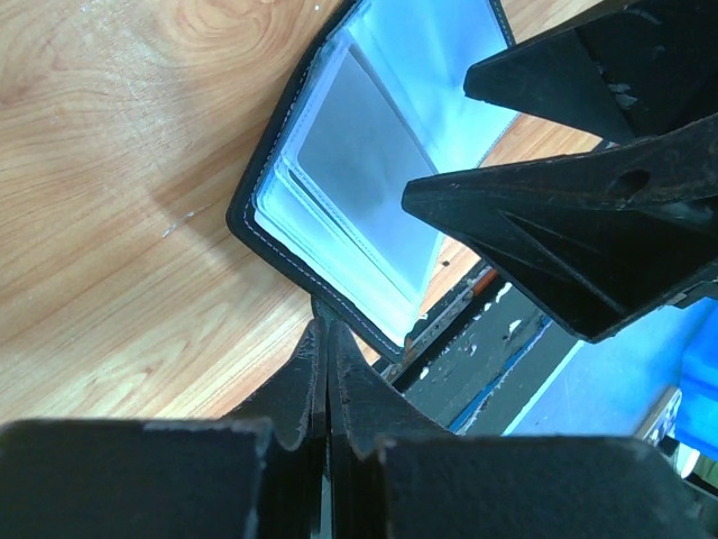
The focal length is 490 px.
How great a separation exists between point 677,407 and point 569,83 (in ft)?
2.167

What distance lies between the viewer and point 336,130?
16.2 centimetres

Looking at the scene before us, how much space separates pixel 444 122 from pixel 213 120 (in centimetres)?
10.3

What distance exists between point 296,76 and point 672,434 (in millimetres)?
796

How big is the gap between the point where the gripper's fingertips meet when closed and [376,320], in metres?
0.037

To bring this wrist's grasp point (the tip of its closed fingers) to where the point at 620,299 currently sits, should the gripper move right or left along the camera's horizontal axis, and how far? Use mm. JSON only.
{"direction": "right", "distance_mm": 84}

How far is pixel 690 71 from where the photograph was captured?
6.47 inches

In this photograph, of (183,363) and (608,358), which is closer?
(183,363)

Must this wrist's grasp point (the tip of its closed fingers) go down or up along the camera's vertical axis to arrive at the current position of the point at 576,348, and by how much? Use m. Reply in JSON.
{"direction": "down", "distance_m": 0.044}

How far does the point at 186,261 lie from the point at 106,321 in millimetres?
31

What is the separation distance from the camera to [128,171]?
13.9 centimetres

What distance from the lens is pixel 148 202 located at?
146 mm

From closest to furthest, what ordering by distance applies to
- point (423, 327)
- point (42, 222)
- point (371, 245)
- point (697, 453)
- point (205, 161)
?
point (42, 222), point (205, 161), point (371, 245), point (423, 327), point (697, 453)

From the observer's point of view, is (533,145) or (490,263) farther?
(533,145)

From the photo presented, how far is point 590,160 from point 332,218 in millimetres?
76

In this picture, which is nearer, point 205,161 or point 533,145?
point 205,161

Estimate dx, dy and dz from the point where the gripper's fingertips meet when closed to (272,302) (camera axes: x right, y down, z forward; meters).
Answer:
(-0.025, -0.006, 0.040)

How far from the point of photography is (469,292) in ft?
0.940

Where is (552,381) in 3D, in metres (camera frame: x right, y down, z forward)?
(0.151, 0.087, 0.386)

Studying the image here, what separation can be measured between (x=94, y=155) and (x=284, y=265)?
0.203 feet

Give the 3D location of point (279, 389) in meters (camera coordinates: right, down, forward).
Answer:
(-0.015, 0.023, 0.091)

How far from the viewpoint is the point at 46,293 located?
0.134 meters

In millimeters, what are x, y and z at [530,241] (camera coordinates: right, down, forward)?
(52, -8, 150)

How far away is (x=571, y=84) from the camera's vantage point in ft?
0.603

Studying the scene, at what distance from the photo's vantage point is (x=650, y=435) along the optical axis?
629mm

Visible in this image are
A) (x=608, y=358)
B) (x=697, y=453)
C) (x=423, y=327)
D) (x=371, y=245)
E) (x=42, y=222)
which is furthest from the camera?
(x=697, y=453)

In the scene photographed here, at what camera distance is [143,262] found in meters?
0.150
